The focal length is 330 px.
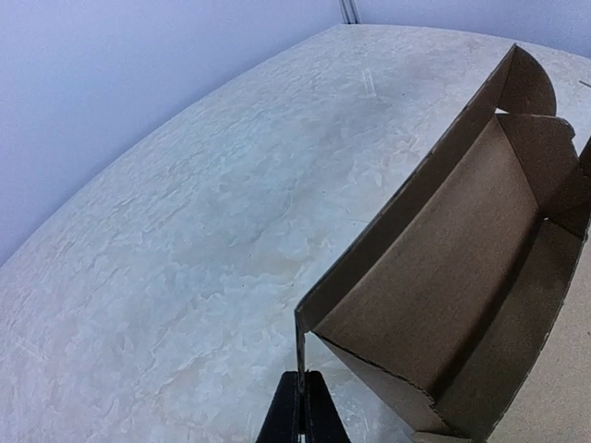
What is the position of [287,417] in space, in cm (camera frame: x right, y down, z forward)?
(-0.2, 4.6, 6.8)

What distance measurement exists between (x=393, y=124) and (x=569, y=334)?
275 millimetres

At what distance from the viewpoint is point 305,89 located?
48.2 cm

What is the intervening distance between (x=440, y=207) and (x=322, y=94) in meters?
0.346

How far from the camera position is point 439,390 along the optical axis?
0.490 ft

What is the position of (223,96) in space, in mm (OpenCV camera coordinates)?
(-142, -244, 591)

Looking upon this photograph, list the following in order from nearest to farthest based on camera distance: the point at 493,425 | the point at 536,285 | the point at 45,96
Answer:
the point at 493,425 → the point at 536,285 → the point at 45,96

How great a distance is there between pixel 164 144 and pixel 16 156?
1.039 feet

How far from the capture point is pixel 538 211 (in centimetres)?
18.6

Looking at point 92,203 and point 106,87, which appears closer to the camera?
point 92,203

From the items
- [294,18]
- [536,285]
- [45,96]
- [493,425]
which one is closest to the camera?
[493,425]

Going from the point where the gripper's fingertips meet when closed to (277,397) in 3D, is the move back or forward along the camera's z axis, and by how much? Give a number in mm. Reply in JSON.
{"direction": "back", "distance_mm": 17}

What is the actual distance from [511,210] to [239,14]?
26.62 inches

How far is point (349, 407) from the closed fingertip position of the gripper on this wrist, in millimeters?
96

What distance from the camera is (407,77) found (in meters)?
0.411

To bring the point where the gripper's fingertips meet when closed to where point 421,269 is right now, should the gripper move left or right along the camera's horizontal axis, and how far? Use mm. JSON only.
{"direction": "right", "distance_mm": 59}

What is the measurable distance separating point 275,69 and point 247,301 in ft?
1.687

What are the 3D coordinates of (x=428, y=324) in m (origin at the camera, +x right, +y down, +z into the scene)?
(0.066, 0.051, 0.149)

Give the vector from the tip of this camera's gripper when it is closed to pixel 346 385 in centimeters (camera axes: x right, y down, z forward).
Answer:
(2.9, 4.6, 8.2)

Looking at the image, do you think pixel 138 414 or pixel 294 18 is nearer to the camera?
pixel 138 414

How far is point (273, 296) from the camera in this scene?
24.0 centimetres

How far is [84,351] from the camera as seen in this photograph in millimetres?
260

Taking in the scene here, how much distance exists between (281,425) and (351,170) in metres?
0.269

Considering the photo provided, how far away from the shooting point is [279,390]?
80mm

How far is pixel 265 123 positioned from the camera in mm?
443

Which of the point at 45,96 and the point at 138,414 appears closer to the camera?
the point at 138,414

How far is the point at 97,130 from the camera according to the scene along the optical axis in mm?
546
